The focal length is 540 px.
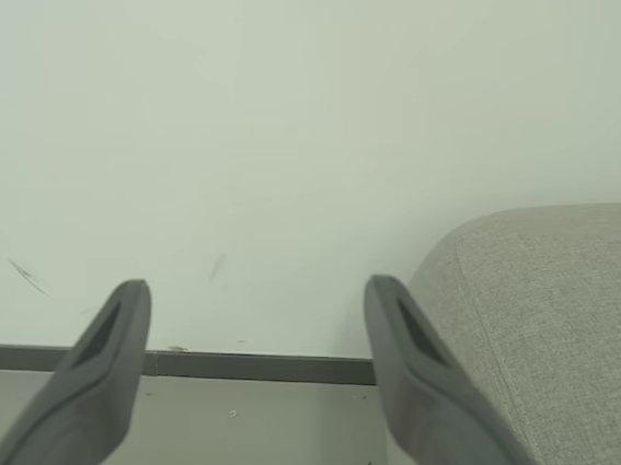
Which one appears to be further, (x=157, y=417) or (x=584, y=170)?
(x=157, y=417)

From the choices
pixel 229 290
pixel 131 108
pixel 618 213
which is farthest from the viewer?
pixel 229 290

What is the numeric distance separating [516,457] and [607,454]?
0.708 feet

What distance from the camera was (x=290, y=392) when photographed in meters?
0.716

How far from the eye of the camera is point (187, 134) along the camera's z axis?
54.5 cm

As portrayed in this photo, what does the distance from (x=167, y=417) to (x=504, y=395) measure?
0.494 metres

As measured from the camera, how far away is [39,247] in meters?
0.627

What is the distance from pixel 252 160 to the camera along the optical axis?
1.829 feet

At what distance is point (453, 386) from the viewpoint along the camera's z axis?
0.078 metres

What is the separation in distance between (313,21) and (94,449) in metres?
0.465

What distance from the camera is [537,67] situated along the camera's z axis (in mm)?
501

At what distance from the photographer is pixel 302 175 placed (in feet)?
1.854

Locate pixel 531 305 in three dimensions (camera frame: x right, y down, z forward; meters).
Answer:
(0.129, 0.044, 0.337)

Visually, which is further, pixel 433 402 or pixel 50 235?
pixel 50 235

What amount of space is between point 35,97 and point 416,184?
15.61 inches

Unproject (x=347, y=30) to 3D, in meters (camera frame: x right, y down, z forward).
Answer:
(0.031, -0.175, 0.490)

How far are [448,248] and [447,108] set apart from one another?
0.505ft

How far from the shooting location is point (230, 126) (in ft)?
1.771

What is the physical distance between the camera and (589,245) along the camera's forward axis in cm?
37.6

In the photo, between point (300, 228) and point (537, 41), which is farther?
point (300, 228)

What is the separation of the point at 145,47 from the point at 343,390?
484mm

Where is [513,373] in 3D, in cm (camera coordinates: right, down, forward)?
(10.8, 7.6, 30.5)

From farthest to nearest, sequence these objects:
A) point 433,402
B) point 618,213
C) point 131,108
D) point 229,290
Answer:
point 229,290, point 131,108, point 618,213, point 433,402
